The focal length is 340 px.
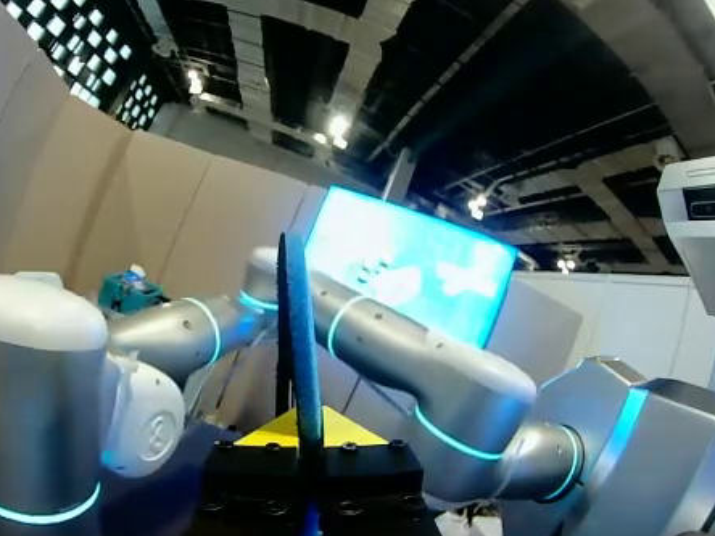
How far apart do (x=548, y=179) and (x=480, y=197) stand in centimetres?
165.5

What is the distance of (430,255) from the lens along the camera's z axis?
1.630 meters

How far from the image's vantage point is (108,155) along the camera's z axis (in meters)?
2.132

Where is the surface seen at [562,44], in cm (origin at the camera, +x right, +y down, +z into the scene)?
(268.5, -277.8, 299.7)

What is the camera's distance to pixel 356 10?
3.725m

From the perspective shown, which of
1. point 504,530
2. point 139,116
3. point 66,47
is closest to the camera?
point 504,530

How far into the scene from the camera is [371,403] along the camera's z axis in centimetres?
213.3

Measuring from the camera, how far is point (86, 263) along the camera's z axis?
6.896 ft

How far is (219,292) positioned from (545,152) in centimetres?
552.7

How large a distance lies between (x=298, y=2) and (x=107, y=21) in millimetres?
3438

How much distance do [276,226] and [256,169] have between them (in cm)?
44.7

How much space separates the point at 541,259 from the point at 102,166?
8.527 meters

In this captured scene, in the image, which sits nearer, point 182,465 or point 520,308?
point 182,465

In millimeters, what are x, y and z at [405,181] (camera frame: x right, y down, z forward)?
(988, -1759, 6736)

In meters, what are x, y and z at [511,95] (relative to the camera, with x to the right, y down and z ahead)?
(2.376, -2.558, 4.270)

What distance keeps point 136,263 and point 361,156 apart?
595.5 cm

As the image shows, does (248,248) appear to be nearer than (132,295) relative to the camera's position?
No

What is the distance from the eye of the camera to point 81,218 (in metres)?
2.032

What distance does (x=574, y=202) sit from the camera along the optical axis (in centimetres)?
580.4

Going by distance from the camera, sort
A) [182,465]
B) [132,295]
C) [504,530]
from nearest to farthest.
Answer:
[504,530]
[182,465]
[132,295]

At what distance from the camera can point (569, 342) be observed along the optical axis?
2247 millimetres

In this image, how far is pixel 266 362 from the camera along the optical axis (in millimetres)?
2142

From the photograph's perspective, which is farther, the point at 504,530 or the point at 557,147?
the point at 557,147
